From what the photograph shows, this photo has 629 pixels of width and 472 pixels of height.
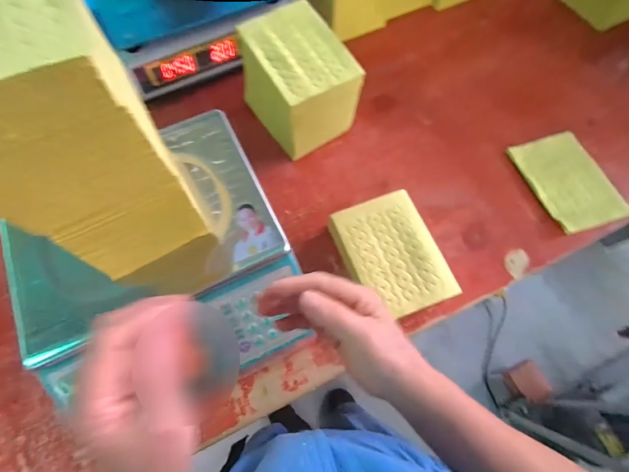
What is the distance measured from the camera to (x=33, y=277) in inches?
14.04

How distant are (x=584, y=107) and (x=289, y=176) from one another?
53.4 centimetres

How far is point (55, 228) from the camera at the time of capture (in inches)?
10.28

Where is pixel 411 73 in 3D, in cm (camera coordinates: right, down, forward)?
(17.8, -29.7, 60.8)

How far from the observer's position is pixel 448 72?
61.5 cm

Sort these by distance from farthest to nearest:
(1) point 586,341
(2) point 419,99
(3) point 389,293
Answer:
1. (1) point 586,341
2. (2) point 419,99
3. (3) point 389,293

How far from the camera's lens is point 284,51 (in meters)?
0.444

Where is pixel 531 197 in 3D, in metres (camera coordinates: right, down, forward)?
(0.329, -0.058, 0.504)

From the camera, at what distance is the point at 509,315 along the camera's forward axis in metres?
1.285

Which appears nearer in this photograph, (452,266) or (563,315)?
(452,266)

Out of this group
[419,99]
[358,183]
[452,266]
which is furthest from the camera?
[419,99]

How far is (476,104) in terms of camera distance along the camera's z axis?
1.916 ft

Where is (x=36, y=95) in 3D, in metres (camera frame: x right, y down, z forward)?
(-0.157, -0.079, 0.180)

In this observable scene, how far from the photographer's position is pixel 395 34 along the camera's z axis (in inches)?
25.07

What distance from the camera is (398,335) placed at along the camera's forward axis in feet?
0.867

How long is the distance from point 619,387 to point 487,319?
1.381 ft

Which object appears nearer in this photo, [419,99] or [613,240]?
[419,99]

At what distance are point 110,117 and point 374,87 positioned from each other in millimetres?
486

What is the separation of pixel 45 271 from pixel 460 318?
128.8 centimetres

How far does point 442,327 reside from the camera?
1.230m

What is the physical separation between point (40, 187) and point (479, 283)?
0.493m

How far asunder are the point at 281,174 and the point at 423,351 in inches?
37.75
